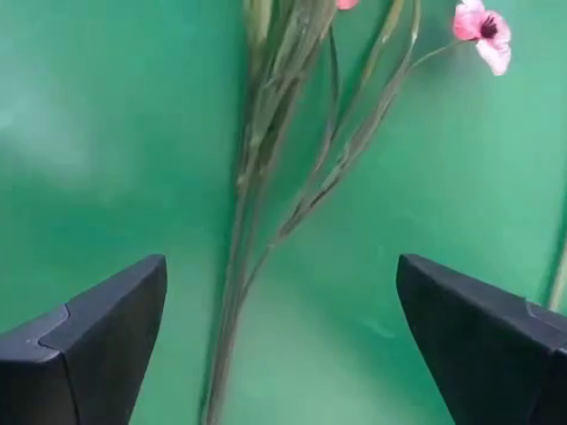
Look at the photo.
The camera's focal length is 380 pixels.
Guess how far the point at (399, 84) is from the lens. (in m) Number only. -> 0.192
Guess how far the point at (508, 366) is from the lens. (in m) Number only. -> 0.072
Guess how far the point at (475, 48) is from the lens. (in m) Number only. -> 0.204
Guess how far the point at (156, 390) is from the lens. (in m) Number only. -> 0.172
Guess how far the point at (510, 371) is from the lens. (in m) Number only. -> 0.072
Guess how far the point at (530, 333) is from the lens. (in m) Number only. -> 0.067
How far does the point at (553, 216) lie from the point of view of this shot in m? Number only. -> 0.235
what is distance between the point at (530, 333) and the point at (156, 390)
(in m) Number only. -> 0.157
